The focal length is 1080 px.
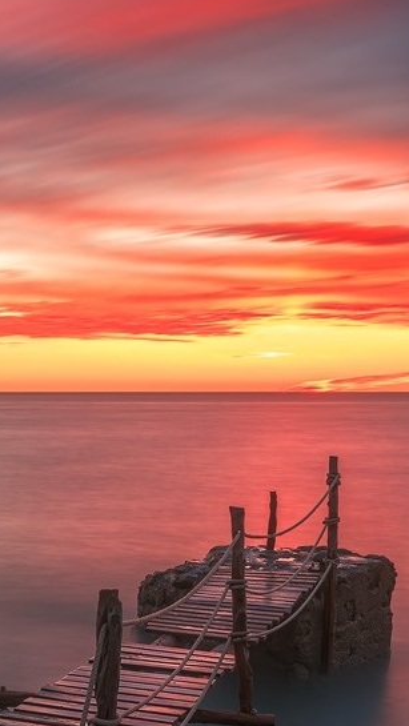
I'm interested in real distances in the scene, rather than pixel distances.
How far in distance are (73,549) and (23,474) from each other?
2133 centimetres

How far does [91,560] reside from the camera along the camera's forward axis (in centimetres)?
2461

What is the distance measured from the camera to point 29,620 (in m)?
18.7

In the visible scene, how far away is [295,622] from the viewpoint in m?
13.8

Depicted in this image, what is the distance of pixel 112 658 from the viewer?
584 centimetres

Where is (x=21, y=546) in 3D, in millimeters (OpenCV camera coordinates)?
(-4546, 4625, 26743)

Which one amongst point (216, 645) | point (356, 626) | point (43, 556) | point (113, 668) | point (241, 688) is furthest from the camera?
point (43, 556)

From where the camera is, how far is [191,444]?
2668 inches

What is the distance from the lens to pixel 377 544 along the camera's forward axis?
27.8 m

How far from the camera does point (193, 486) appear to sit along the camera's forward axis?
40.2 m

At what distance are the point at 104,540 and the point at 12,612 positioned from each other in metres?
8.14

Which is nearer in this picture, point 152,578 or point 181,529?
point 152,578

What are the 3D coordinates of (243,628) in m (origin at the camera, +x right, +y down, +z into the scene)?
(0.36, 2.49, 9.92)

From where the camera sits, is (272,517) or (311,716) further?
(272,517)

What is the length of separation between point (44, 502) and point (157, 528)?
7.66 meters

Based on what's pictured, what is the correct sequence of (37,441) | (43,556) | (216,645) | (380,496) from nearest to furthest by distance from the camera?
(216,645) < (43,556) < (380,496) < (37,441)

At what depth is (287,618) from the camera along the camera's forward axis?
12.6 m

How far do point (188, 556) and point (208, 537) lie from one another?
2.88 m

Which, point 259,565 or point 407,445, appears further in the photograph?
point 407,445

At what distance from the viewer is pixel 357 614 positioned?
1485 cm

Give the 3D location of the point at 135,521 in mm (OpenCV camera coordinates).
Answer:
(-1971, 4564, 30539)

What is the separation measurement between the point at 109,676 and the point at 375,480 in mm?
41573

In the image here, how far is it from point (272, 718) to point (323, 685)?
14.5 feet
